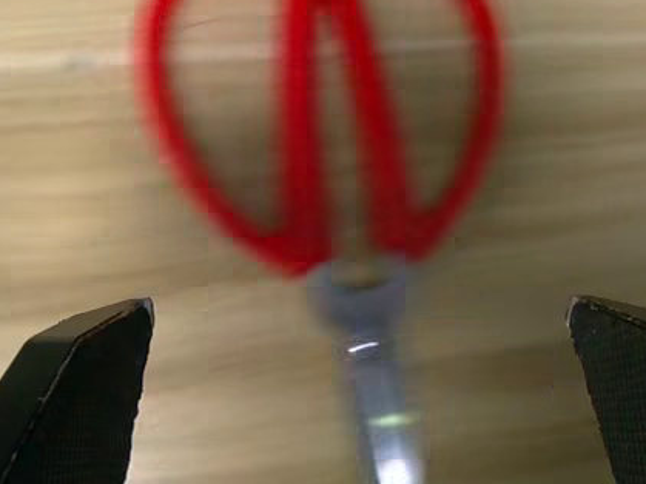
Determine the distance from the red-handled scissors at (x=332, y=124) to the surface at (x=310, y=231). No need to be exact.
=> 0.03 m
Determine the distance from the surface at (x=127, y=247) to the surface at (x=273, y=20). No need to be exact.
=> 0.07 m
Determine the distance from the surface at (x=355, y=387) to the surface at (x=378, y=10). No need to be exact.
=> 0.10 m
